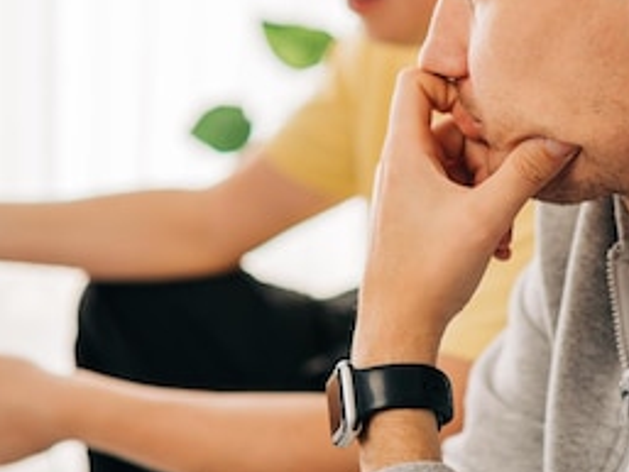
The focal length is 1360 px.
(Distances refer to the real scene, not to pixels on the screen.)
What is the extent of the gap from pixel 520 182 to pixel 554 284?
214 mm

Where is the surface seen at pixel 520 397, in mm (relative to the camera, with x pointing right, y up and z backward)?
(174, -137, -1154)

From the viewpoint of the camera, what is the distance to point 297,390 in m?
1.74

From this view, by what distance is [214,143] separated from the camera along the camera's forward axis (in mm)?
2356

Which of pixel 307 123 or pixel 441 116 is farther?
pixel 307 123

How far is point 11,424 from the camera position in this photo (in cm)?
134

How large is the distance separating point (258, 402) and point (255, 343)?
343mm

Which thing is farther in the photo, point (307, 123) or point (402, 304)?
point (307, 123)

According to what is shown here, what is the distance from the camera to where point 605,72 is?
87 centimetres

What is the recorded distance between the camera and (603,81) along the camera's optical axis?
0.87 m

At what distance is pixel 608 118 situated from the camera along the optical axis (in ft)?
2.89

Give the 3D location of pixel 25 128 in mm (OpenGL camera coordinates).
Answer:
(-634, 237, -2973)

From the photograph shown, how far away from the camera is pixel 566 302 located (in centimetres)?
107

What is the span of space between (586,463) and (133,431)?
516 millimetres

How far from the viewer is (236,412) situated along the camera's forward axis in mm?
1385

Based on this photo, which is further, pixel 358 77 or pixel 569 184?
pixel 358 77

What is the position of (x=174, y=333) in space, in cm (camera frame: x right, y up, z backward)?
(-18, -13, -175)

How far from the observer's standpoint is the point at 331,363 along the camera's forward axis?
1.74 meters

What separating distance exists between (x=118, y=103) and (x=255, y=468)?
5.78ft

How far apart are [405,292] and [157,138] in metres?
2.13

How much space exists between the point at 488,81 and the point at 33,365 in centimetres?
67
